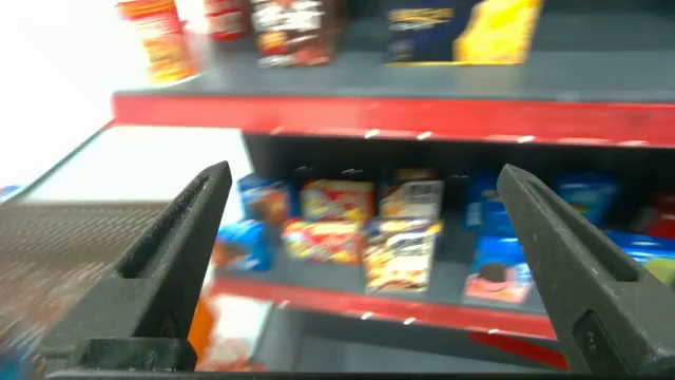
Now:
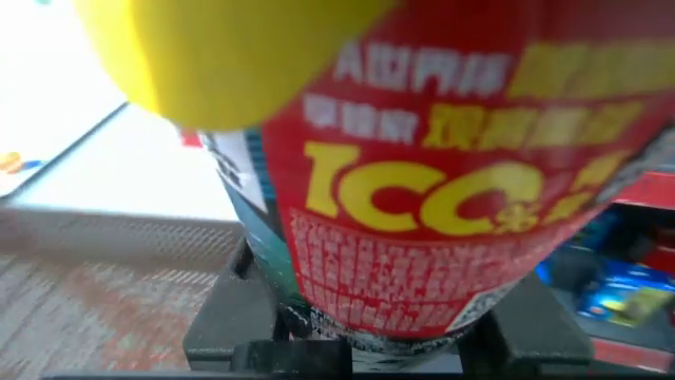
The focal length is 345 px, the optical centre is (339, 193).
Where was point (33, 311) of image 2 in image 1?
out of view
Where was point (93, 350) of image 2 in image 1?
out of view
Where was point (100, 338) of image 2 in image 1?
out of view
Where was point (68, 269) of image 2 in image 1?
out of view
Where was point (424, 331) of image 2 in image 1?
out of view
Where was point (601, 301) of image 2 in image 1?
hidden
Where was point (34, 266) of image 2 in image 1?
out of view
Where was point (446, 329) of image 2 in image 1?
out of view
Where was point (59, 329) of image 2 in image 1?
out of view
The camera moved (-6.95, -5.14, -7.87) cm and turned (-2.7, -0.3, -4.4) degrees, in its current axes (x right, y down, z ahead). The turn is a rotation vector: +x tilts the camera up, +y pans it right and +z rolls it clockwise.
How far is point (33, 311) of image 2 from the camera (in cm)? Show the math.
Same point in image 1: out of view, so can't triangulate
Estimated depth: about 42.5 cm
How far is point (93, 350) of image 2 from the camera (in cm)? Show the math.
Same point in image 1: out of view, so can't triangulate
Estimated depth: about 39.7 cm
